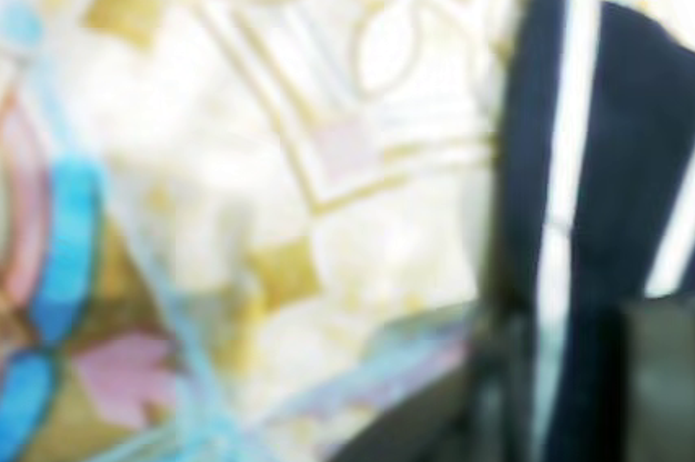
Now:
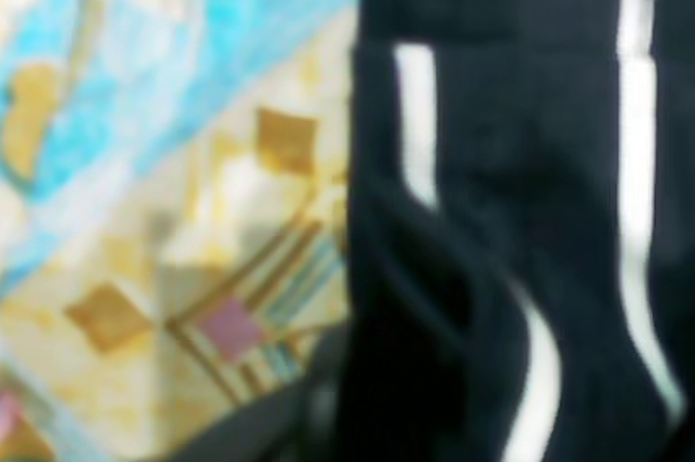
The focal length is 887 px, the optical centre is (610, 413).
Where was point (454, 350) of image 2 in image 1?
moved
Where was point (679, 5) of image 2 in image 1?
moved
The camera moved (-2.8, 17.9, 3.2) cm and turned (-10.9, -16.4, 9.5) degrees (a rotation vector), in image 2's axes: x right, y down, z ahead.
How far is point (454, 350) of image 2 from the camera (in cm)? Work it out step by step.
Same point in image 1: it moved, so can't triangulate
Depth ~ 9.8 cm
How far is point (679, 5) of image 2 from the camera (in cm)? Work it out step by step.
Same point in image 1: it moved, so can't triangulate
Depth ~ 10.1 cm
